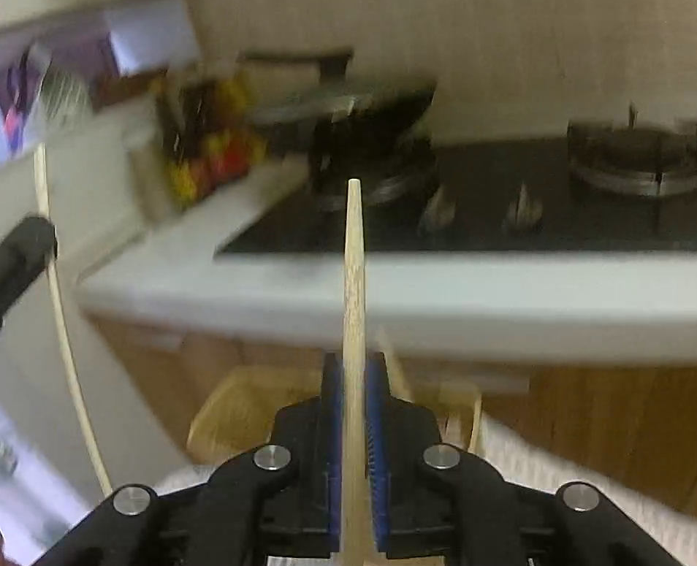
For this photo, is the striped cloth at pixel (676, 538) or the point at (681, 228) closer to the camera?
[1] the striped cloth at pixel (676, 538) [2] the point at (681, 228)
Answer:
[1] the striped cloth at pixel (676, 538)
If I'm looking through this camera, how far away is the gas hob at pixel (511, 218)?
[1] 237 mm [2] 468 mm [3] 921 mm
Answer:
[2] 468 mm
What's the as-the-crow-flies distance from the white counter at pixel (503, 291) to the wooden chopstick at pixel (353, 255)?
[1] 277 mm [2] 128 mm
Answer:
[1] 277 mm
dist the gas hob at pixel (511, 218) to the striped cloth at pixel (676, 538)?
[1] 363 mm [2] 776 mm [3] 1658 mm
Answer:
[1] 363 mm
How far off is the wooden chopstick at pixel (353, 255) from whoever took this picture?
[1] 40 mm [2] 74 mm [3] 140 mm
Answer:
[3] 140 mm
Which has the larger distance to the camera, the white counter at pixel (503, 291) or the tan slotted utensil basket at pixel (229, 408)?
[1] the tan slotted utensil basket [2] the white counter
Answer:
[2] the white counter
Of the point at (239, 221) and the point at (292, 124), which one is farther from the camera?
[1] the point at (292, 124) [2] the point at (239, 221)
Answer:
[2] the point at (239, 221)
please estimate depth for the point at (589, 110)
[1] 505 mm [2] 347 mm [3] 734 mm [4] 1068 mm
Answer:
[3] 734 mm
